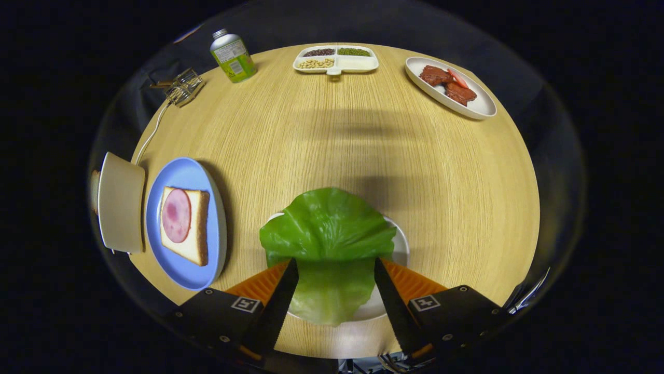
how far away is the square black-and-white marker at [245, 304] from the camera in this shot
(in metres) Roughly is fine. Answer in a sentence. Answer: In this image, the depth of the square black-and-white marker at [245, 304] is roughly 0.06 m.
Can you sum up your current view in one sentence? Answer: My gripper is at a green lettuce-like leaf over a white plate on a light wooden table, with a slice of bread, a divided dish, a bottle and a plate of reddish-brown food around it.
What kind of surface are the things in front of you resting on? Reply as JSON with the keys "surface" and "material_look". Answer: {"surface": "table", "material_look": "light wood grain"}
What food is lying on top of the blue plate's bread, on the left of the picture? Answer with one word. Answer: Ham
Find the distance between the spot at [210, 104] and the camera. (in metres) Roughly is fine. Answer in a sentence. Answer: The spot at [210, 104] appears at a camera distance of 0.23 m.
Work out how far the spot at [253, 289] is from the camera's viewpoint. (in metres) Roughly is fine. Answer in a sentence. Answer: The scene depth at the spot at [253, 289] is 0.09 m.
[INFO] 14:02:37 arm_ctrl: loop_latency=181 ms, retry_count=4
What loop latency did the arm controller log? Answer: 181 ms
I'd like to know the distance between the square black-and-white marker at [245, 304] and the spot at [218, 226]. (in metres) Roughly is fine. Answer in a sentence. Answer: A string stretched from the square black-and-white marker at [245, 304] to the spot at [218, 226] would measure 0.12 m.
